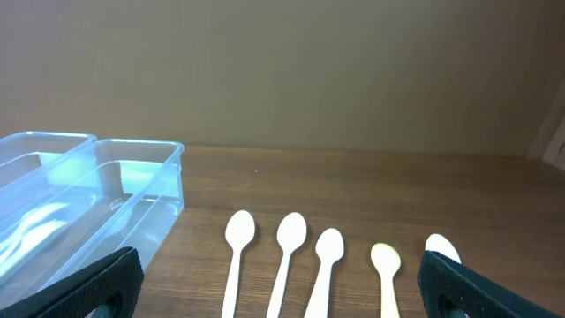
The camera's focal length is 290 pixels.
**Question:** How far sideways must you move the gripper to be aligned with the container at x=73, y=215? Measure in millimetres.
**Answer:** Left 289 mm

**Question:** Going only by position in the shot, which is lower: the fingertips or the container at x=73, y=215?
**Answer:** The fingertips

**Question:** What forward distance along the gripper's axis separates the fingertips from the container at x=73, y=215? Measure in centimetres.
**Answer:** 25.3 cm

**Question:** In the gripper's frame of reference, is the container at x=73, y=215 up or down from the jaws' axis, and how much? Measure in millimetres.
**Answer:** Down 166 mm

